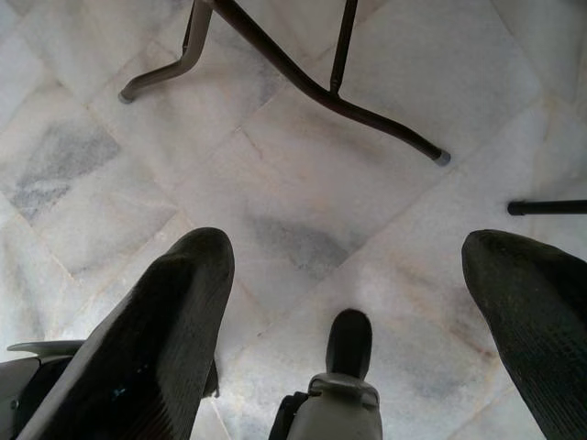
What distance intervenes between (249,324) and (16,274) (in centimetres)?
50.0

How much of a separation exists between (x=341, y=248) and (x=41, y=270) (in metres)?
0.602

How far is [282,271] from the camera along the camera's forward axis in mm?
669

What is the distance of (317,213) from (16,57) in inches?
30.97

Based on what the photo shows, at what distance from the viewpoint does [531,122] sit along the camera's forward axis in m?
0.649

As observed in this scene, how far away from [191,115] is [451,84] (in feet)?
1.646

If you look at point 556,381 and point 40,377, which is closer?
point 556,381

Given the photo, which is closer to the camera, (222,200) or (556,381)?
(556,381)

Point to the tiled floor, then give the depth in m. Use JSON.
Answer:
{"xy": [303, 156], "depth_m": 0.692}

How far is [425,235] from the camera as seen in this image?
64.5 centimetres

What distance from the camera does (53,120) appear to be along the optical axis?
0.794m

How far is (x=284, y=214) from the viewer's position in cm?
68.2

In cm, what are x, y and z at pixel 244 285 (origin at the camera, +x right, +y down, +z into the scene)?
(-8.9, 12.4, 67.5)

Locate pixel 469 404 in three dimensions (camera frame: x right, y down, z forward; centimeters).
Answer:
(29.0, 30.7, 60.4)

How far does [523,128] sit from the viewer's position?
25.55 inches

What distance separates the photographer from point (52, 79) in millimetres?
815

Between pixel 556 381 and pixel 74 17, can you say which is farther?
pixel 74 17

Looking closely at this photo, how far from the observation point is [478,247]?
95mm
